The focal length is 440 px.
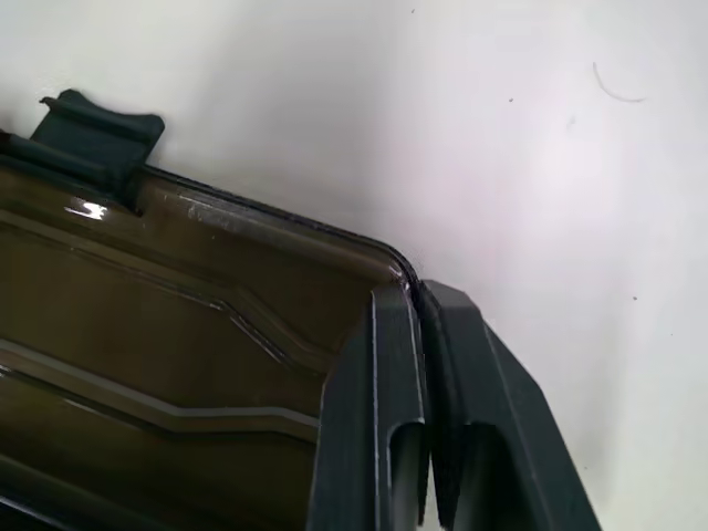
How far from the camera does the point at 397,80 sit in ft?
0.415

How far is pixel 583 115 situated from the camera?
12.1 centimetres

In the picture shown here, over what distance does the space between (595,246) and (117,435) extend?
0.429 feet

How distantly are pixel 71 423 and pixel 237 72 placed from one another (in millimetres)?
107

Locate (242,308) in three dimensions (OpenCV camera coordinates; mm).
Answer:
(-26, 10, 107)

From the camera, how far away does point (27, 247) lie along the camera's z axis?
0.391 ft

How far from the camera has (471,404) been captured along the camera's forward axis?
0.060 metres

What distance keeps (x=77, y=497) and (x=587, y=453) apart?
122 millimetres

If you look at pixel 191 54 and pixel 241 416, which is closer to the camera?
pixel 241 416

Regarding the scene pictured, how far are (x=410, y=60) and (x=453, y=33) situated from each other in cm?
1.5

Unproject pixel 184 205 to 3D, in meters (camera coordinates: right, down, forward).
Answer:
(-0.043, -0.016, 0.113)

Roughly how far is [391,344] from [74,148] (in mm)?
105

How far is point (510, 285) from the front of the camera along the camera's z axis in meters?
0.111

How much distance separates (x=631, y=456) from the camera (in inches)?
3.95

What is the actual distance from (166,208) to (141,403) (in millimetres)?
50

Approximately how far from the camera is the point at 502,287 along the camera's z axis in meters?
0.111

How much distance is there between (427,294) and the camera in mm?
81

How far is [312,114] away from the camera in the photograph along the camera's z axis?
4.93 inches

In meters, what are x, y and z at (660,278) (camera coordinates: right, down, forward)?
(0.080, 0.003, 0.111)
